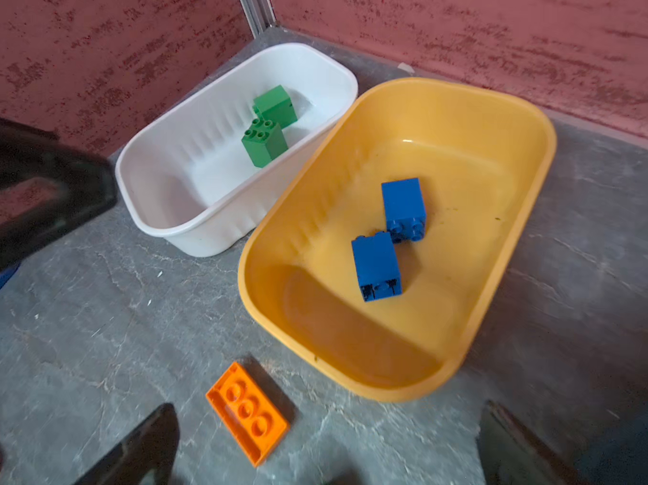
Prompt: If each object's y is its pixel distance from the top edge of the image, which is nearer zero, the blue brick at (374, 253) or the green brick at (273, 105)?
Response: The green brick

Prompt: If you packed items into a bag while scanning the picture left to right, would the blue brick at (374, 253) go in after the green brick at (273, 105)?
Response: Yes

Prompt: Gust hitting the yellow tub at (464, 137) on its centre-facing side: would it move right or left in the photo?
Response: Right

